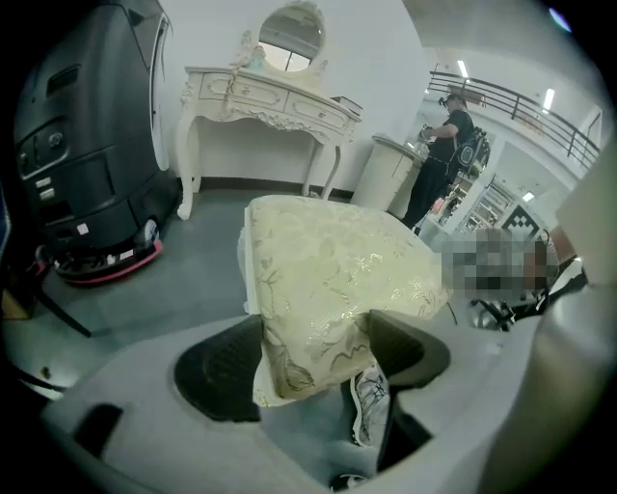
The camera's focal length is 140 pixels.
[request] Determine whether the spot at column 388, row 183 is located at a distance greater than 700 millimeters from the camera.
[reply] yep
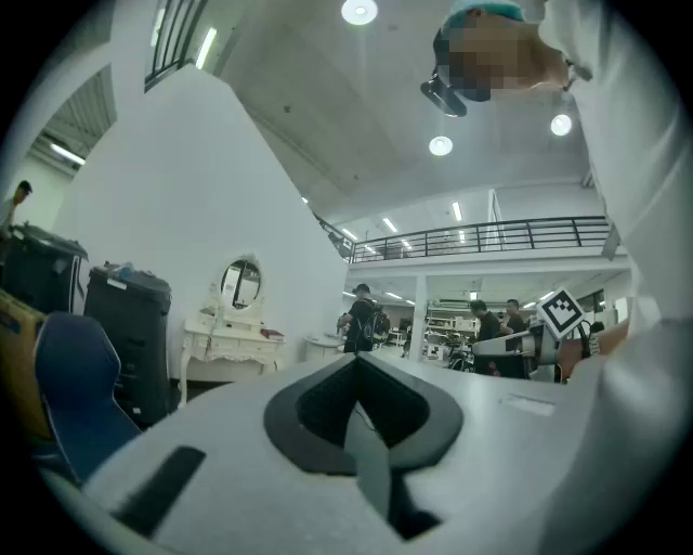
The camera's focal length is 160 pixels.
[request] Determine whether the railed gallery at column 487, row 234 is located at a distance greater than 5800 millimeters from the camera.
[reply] nope
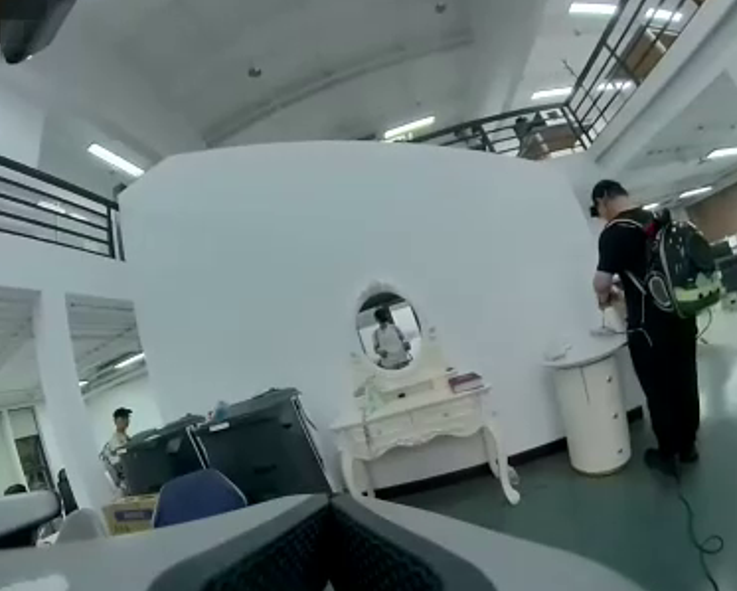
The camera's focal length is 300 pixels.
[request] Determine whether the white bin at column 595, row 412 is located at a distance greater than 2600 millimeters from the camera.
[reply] nope
